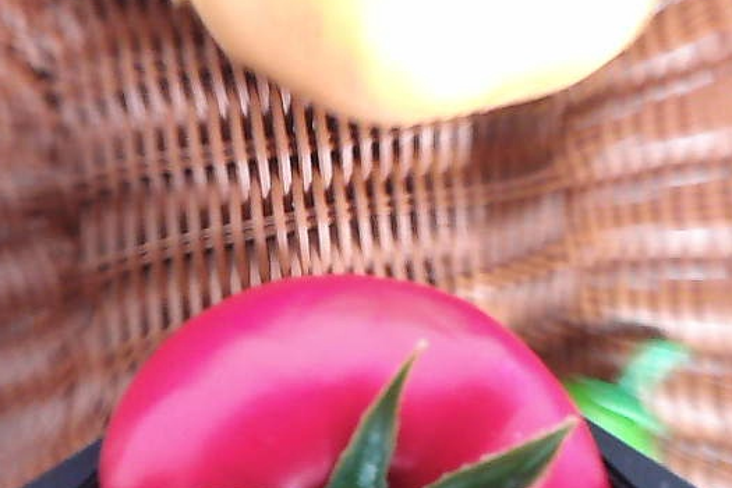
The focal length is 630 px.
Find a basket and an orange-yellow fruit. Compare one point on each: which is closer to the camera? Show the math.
Basket: at (105, 177), depth ≈ 16.5 cm
Orange-yellow fruit: at (384, 28), depth ≈ 11.1 cm
Comparison: 11.1 < 16.5
Closer: orange-yellow fruit
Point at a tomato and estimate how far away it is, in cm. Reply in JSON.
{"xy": [248, 405], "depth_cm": 7.2}
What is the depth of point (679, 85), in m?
0.140
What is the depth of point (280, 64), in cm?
12.4
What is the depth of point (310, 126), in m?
0.168
